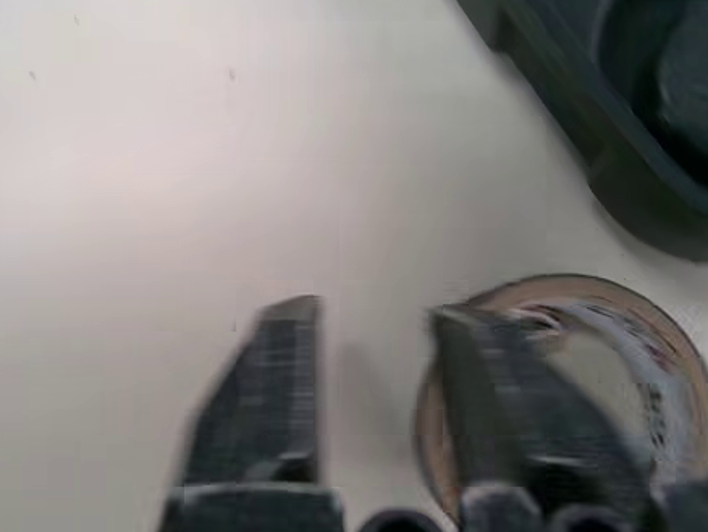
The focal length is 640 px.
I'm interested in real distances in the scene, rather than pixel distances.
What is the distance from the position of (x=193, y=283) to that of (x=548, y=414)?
0.247 feet

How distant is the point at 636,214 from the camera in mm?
126

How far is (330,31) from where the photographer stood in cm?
14.1

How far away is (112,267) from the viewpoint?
0.128 metres

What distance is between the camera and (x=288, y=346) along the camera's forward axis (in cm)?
9.4

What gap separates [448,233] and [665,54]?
5.1 cm

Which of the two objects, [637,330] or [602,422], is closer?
[602,422]

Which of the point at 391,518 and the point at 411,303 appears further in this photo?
the point at 411,303

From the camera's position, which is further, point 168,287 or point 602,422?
point 168,287

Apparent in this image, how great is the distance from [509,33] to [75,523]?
129 mm

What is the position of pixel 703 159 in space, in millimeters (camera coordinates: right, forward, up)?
(63, 118, 19)

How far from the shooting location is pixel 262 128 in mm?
135

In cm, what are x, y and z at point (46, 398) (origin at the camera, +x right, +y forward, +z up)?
(-6.0, 12.1, -2.6)

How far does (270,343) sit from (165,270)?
0.040 m

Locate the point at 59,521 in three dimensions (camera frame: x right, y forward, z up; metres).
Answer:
(-0.055, 0.115, -0.048)

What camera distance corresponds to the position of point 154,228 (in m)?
0.130

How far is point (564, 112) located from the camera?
0.130 m

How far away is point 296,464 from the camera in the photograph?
0.067 metres

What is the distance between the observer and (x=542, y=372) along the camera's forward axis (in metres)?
0.093

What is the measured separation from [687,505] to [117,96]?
0.419 ft

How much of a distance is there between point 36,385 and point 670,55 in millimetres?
135
